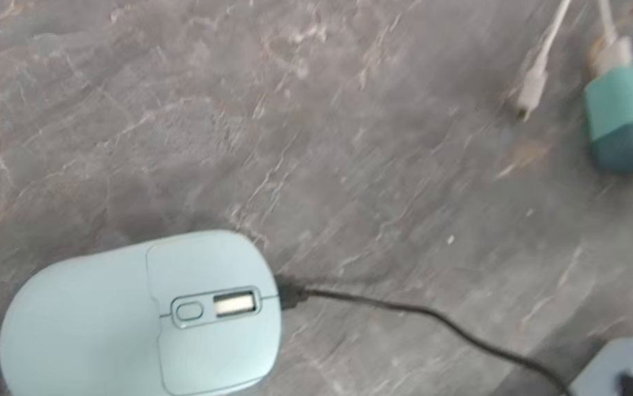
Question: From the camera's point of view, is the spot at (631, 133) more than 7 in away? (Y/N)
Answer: Y

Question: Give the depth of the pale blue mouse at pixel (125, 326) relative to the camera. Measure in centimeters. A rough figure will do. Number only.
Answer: 15

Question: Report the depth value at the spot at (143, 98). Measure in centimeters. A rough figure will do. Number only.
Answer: 21

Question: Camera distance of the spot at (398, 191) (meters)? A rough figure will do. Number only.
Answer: 0.25

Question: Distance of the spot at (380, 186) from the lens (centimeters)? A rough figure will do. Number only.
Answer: 24

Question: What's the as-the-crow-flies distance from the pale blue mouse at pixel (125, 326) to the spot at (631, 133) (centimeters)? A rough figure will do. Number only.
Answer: 25

